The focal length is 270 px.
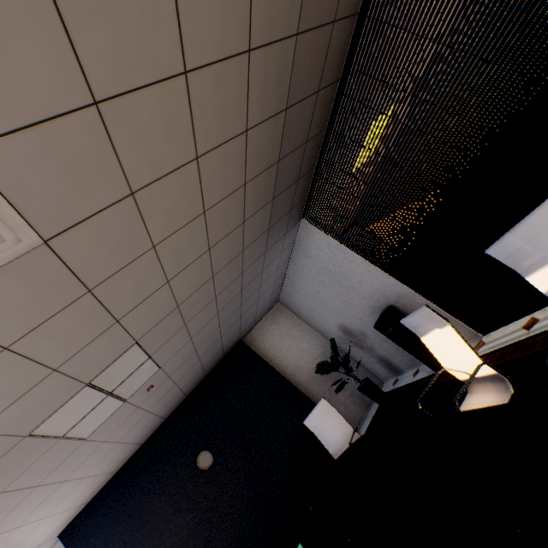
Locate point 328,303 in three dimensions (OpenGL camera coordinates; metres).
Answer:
(1.09, -0.59, -5.49)

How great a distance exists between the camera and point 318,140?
3.22 m

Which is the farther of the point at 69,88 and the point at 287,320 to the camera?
the point at 287,320

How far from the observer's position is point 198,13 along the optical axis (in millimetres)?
1304

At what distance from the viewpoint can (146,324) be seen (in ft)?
8.48

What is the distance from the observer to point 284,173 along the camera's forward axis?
301cm

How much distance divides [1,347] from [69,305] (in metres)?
0.37

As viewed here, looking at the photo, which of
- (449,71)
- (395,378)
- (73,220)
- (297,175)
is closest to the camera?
(73,220)

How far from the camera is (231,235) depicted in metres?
2.88

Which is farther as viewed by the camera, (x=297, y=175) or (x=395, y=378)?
(x=395, y=378)

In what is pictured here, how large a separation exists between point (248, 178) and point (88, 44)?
152 centimetres

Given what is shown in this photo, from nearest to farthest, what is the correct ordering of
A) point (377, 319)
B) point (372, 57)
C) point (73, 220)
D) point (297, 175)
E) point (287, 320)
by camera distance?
point (73, 220), point (372, 57), point (297, 175), point (377, 319), point (287, 320)

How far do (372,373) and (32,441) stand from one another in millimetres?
5789

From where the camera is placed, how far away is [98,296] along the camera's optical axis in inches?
73.7

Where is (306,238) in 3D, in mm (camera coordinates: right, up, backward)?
(558, 602, -4641)

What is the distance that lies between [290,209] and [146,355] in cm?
254

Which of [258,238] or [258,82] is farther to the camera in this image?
[258,238]

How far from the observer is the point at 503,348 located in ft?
10.1

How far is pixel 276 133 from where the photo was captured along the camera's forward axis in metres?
2.42

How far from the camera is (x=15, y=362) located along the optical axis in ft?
5.42

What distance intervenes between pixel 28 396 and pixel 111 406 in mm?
1242

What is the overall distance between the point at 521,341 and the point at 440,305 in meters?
0.98

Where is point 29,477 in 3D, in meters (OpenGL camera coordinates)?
(-2.25, -1.87, -2.53)
